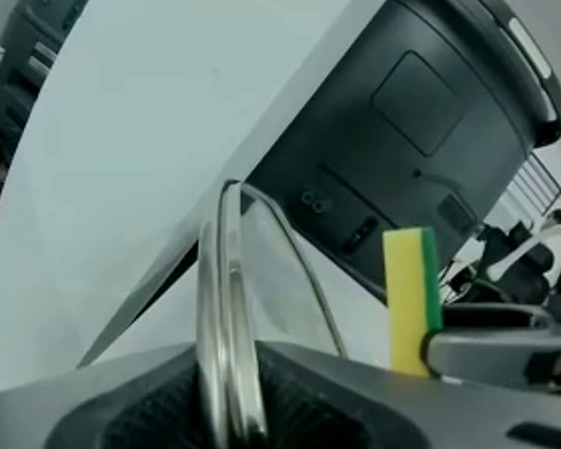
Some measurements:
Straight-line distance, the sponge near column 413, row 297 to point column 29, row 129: 38.4 cm.
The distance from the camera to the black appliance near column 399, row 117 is 50.2 cm.
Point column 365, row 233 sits 57.8 cm from the camera.
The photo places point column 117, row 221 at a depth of 26.2 cm.
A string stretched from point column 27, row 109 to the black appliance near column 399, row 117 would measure 81.9 cm.
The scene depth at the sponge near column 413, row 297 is 18.0 cm.
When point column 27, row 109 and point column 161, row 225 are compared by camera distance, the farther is point column 27, row 109.
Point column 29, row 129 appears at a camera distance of 24.7 cm.
